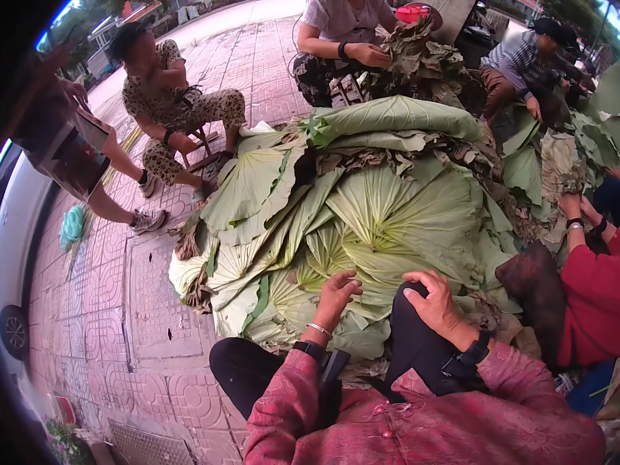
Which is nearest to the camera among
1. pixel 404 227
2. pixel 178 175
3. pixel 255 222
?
pixel 404 227

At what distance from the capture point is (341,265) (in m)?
0.666

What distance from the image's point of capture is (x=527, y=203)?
82.3 centimetres

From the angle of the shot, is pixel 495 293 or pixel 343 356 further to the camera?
pixel 495 293

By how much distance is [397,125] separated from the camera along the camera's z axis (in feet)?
1.966

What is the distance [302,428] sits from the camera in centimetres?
28.8

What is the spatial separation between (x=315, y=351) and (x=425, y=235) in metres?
0.437

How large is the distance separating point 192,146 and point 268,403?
1.063 meters

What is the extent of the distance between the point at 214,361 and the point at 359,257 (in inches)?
16.98

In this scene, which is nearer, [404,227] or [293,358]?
[293,358]

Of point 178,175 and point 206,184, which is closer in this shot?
point 178,175

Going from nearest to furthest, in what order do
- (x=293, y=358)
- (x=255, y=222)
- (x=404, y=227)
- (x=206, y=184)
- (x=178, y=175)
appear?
(x=293, y=358) → (x=404, y=227) → (x=255, y=222) → (x=178, y=175) → (x=206, y=184)

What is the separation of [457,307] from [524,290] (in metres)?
0.244

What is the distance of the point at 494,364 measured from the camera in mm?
251

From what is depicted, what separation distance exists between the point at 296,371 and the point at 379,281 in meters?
0.324

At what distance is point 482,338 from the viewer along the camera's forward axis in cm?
28.4

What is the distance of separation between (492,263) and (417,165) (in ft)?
1.470

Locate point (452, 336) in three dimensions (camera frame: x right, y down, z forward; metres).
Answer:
(0.225, 0.169, 0.307)

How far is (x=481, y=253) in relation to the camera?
2.228 ft

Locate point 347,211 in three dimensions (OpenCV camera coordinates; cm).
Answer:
(10.5, -6.0, 66.6)

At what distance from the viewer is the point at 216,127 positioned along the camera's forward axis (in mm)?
1399

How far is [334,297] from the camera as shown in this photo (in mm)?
431

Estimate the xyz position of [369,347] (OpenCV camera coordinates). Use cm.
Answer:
(17.2, 34.9, 64.2)
